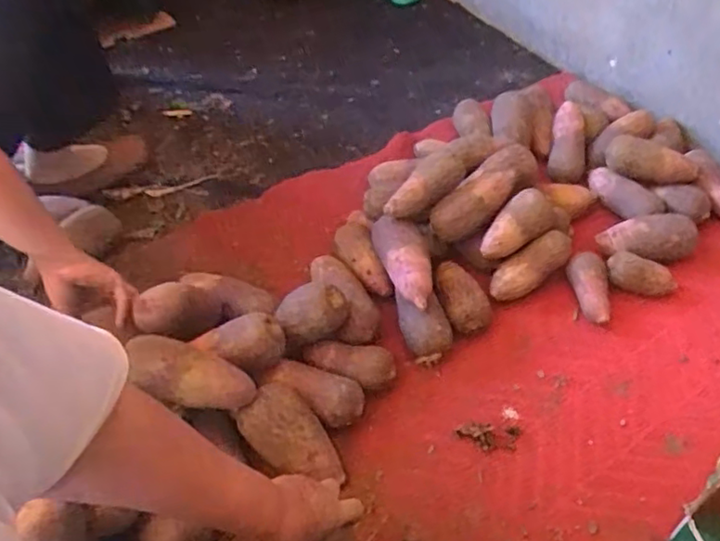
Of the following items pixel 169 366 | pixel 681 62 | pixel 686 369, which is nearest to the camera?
pixel 169 366

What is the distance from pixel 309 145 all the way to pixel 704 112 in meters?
0.765

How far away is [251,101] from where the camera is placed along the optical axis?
1.344m

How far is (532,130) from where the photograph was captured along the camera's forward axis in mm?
1116

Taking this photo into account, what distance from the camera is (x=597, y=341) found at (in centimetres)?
90.7

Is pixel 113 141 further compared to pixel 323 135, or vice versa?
pixel 323 135

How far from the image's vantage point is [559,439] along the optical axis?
821 millimetres

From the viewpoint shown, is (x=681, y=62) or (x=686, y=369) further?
(x=681, y=62)

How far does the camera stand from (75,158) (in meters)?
1.104

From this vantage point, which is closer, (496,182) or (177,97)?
(496,182)

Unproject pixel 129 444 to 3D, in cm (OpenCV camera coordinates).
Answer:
(-14.9, 11.6, 45.1)

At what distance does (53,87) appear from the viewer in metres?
1.102

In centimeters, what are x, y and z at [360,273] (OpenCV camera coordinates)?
(0.7, 0.3, 98.2)

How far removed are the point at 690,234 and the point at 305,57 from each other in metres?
0.870

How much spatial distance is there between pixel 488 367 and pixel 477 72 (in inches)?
28.92

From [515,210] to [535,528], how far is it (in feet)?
1.493

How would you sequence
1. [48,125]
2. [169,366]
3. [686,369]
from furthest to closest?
1. [48,125]
2. [686,369]
3. [169,366]

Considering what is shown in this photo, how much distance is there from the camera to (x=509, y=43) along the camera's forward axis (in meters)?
1.379

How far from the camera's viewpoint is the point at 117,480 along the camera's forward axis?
1.489 ft

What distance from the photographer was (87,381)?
1.111ft

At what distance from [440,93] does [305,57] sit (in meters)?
0.297

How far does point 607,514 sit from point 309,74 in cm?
99.9

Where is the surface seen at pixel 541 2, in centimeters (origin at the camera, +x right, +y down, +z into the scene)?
(39.6, -58.5, 126.8)
